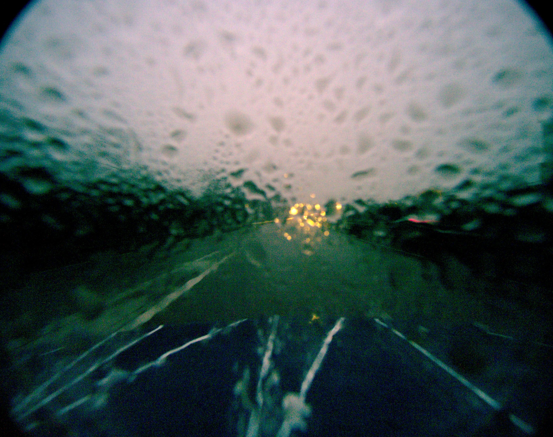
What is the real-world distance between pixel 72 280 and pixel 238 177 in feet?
225

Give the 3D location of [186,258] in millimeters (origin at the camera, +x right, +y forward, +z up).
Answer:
(-3981, 8480, -1671)

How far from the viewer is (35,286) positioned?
18.0ft

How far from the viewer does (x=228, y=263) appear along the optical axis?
7.38 metres

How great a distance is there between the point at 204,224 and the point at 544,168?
82.0m

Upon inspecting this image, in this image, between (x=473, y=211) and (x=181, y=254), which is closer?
(x=181, y=254)

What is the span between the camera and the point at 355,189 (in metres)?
3.23

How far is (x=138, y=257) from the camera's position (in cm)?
945

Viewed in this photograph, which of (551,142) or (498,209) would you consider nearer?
(498,209)

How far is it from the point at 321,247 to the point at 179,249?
26.2ft

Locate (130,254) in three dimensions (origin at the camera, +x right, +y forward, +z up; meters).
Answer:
(-7.62, 10.05, -1.77)

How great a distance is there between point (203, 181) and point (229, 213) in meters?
24.9

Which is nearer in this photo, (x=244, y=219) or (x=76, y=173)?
(x=76, y=173)

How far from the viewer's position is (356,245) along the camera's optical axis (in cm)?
1123

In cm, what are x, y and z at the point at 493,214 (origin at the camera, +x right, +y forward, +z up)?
(2652, 2388, 81)

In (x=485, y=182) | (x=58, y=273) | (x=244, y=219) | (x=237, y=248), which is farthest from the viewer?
(x=244, y=219)

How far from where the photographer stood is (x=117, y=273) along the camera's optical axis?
6.41m

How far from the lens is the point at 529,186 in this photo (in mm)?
20527

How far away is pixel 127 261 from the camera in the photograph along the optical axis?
845 cm

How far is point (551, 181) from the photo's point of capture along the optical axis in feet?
157

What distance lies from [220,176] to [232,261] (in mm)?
54252

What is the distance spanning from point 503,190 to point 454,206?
902 centimetres

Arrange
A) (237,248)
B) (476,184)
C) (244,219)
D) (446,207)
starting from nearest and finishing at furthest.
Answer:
1. (237,248)
2. (476,184)
3. (446,207)
4. (244,219)
